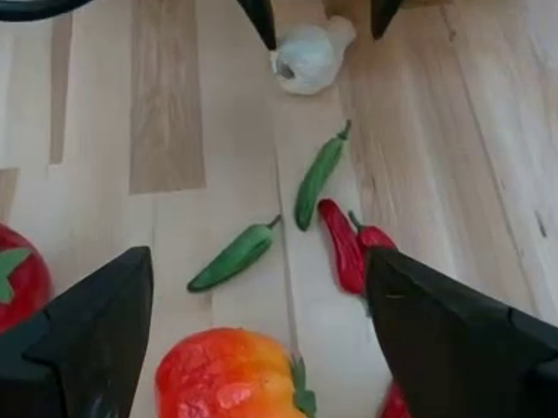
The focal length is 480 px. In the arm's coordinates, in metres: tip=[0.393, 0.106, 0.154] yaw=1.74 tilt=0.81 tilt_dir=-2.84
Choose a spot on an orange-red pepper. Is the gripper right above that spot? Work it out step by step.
Orange-red pepper: at (232, 392)
Where the gripper would land: (276, 336)
Gap right in the image ~ -0.017 m
Gap up in the image ~ -0.022 m
Image right, in the arm's axes = (cos(yaw), sin(yaw)) = (cos(1.74), sin(1.74)) = (-0.168, 0.986)
Image up, in the arm's axes = (-sin(yaw), cos(yaw)) = (-0.986, -0.168)
Move = gap right * image right + gap up * image up = -0.017 * (-0.168, 0.986) + (-0.022) * (-0.986, -0.168) = (0.025, -0.013) m
New position = tip + move = (0.393, 0.106) + (0.025, -0.013) = (0.418, 0.093) m
Distance to move = sqrt(0.025**2 + (-0.013)**2) = 0.028 m
Lined up (within 0.02 m)? 0.028 >= 0.02, so no
